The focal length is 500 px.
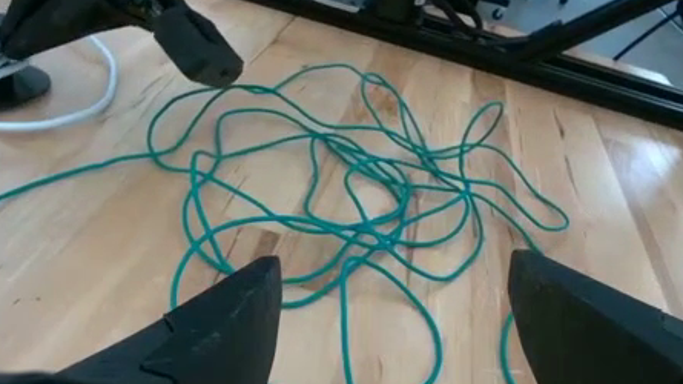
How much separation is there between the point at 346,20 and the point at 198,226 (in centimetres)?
33.0

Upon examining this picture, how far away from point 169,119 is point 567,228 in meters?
0.268

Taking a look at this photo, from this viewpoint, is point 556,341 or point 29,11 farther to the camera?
point 29,11

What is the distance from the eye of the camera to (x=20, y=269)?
0.213 metres

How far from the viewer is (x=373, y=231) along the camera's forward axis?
0.274 m

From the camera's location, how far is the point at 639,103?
48.5 centimetres

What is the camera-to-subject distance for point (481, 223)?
30.6 cm

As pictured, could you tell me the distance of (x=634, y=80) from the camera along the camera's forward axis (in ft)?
1.689

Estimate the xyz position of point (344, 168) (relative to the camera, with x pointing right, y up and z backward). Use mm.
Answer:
(2, 15, -323)

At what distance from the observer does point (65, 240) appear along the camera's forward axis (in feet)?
0.755

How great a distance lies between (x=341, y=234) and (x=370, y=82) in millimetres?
206

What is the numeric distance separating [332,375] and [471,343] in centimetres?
7.1

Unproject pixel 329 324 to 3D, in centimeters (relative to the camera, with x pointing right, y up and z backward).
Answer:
(-0.6, -6.0, -22.4)

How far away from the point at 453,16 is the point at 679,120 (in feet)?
0.820

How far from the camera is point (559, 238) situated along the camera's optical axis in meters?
0.309

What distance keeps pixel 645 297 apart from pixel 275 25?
0.388m

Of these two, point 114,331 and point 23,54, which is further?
point 23,54

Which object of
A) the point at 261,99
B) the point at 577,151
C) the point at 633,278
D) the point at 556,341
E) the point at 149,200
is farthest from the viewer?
the point at 577,151

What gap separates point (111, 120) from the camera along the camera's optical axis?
31.1cm

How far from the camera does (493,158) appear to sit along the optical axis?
370mm

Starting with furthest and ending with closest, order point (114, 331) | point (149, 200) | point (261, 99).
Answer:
point (261, 99) → point (149, 200) → point (114, 331)

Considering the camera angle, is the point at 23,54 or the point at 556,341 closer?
the point at 556,341

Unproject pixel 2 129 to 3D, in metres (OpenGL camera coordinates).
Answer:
(-0.187, 0.034, -0.276)
